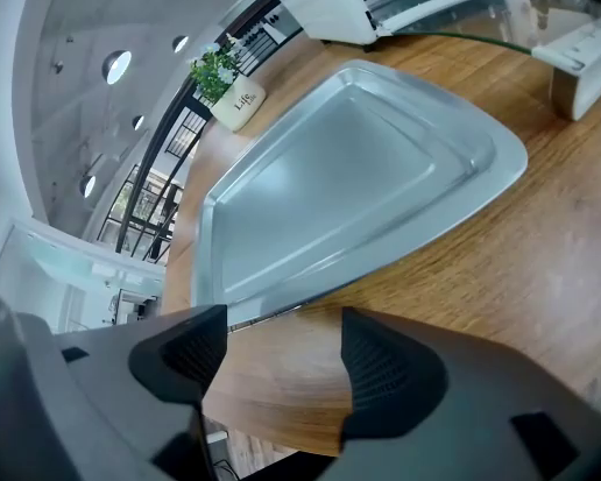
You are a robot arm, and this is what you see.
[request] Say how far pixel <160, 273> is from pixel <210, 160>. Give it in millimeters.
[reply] 2475 mm
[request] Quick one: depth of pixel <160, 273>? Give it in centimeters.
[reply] 203.6 cm
